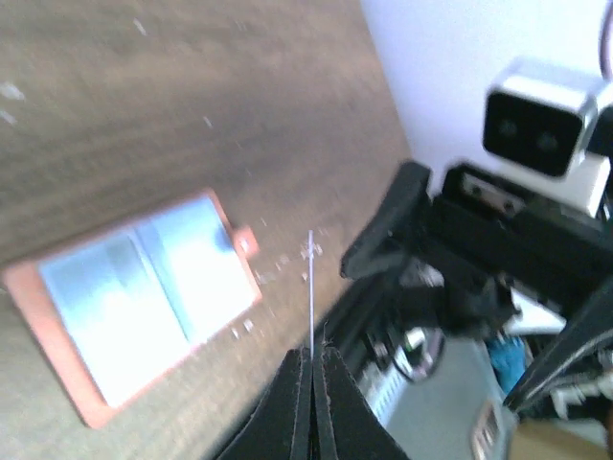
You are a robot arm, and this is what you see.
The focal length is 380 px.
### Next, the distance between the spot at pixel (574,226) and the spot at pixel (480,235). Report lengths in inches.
2.0 in

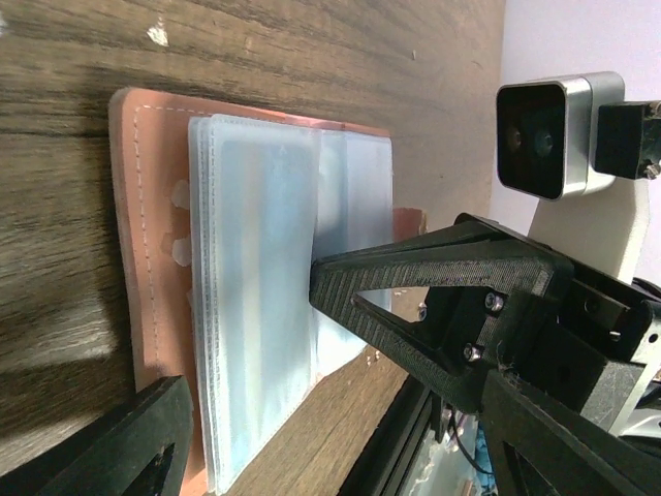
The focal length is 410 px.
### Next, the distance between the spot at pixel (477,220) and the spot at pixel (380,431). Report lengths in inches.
6.6 in

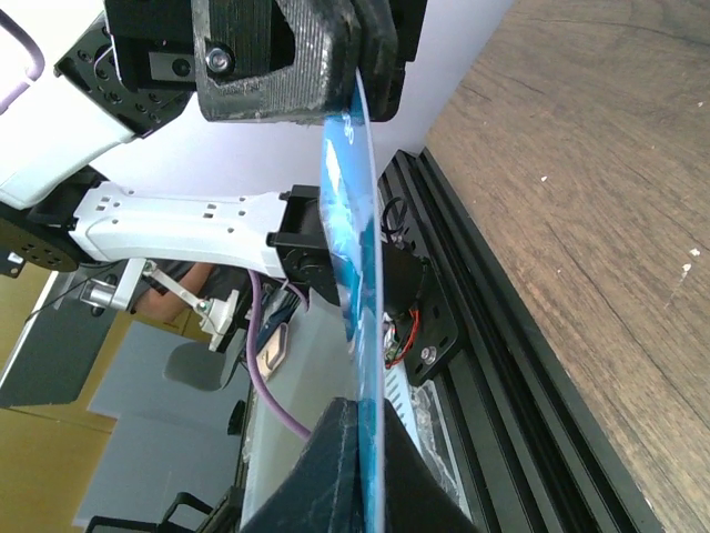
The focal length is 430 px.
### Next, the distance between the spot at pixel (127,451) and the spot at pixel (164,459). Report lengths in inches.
8.8 in

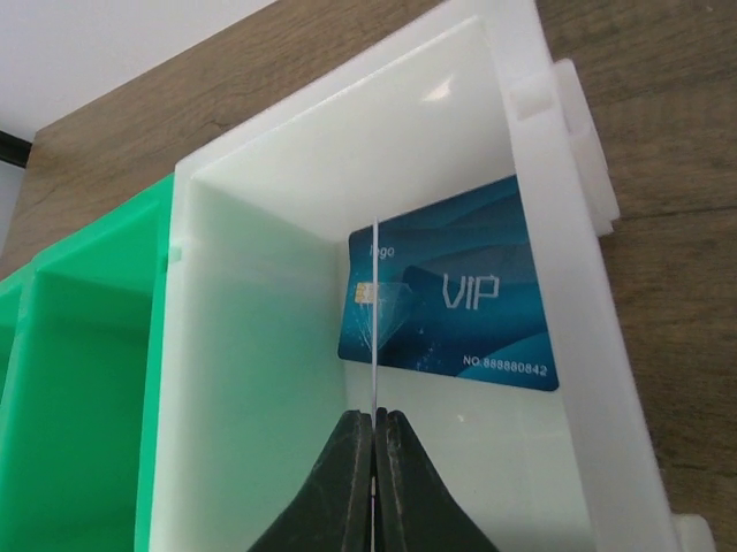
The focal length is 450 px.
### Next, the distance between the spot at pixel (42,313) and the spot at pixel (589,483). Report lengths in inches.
9.2 in

